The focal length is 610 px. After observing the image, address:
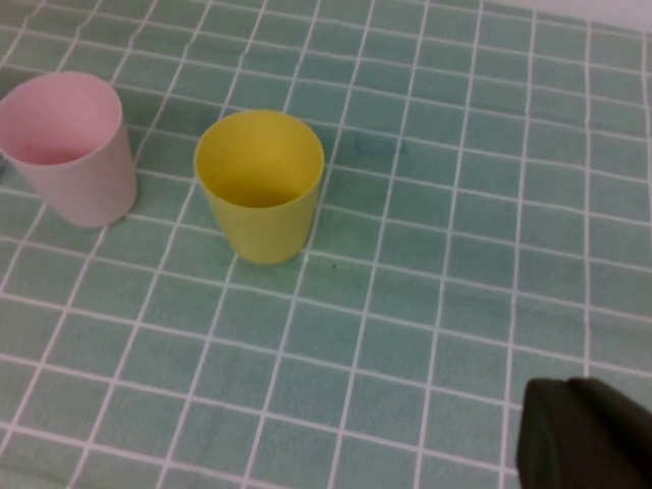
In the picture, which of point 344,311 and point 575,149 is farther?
point 575,149

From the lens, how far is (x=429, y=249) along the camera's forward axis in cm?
44.7

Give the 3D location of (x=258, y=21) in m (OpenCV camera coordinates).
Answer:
(-0.054, -0.208, 0.560)

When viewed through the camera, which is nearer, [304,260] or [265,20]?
[304,260]

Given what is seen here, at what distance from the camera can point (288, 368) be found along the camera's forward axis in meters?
0.397

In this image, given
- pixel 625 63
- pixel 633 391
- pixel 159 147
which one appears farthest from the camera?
pixel 625 63

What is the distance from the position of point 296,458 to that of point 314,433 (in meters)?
0.018

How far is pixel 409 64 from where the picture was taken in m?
0.541

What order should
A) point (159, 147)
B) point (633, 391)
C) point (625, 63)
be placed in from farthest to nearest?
1. point (625, 63)
2. point (159, 147)
3. point (633, 391)

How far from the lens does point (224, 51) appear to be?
0.539 meters

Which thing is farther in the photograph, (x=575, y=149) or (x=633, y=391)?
(x=575, y=149)

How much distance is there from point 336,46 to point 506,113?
0.159 m

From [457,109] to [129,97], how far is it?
0.272 meters

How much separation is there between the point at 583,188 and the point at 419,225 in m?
0.137

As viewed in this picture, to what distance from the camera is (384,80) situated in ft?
1.741

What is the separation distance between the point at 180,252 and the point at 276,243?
0.079 metres

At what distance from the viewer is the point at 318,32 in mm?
557

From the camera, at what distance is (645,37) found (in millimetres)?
573

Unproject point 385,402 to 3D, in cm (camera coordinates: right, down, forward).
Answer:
(4.3, 9.6, 38.9)

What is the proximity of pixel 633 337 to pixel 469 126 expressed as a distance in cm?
20.5

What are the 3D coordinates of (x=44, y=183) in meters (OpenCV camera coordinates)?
(-0.170, -0.042, 0.385)

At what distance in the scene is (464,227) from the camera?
45.8 cm

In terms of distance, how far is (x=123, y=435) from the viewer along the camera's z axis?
14.65 inches
